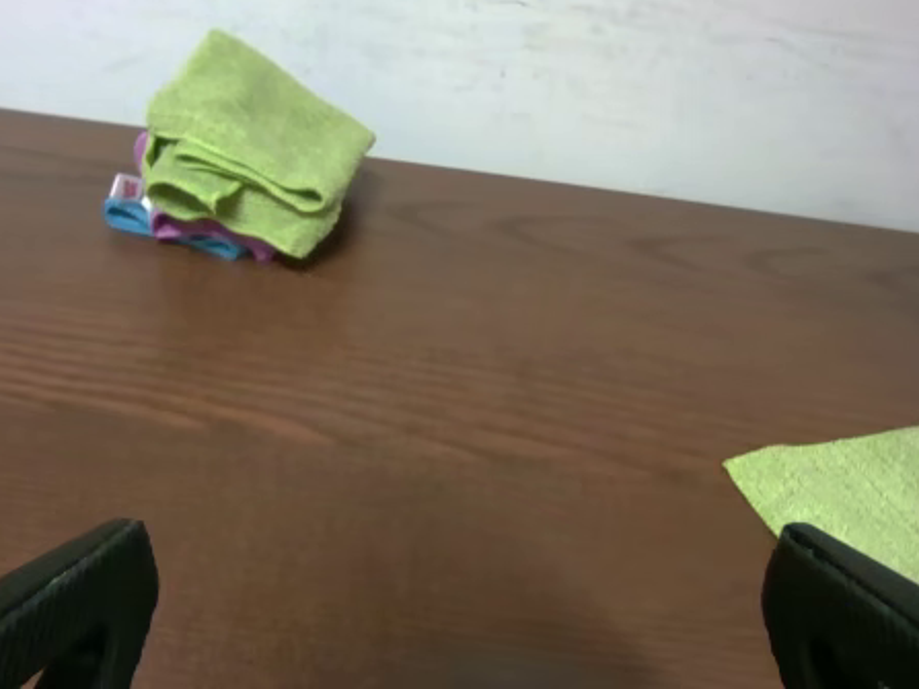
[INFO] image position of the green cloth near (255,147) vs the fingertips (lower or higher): higher
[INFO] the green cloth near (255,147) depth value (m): 0.410
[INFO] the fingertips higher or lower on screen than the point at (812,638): higher
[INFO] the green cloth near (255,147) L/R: left
